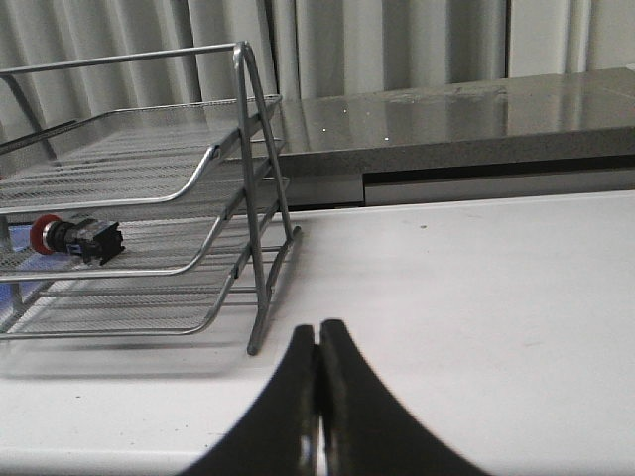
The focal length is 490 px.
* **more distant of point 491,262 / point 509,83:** point 509,83
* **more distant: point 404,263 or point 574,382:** point 404,263
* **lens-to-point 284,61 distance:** 1.312 metres
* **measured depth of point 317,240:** 0.665 metres
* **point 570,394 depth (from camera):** 0.364 metres
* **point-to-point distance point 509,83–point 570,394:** 0.970 metres
